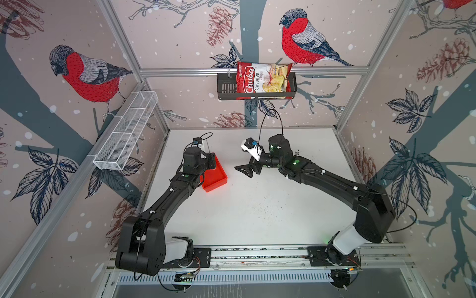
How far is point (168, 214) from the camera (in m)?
0.489
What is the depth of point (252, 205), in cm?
89.4
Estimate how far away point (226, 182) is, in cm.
96.6
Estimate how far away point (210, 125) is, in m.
1.262
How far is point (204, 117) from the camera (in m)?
1.208
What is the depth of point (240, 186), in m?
0.960
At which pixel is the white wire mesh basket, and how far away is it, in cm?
(130, 126), 81.5 cm
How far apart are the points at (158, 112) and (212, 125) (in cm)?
35.2
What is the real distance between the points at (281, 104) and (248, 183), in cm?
54.6
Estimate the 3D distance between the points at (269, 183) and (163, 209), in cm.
60.3
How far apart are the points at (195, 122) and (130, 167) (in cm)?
49.1
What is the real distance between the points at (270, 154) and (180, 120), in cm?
77.9
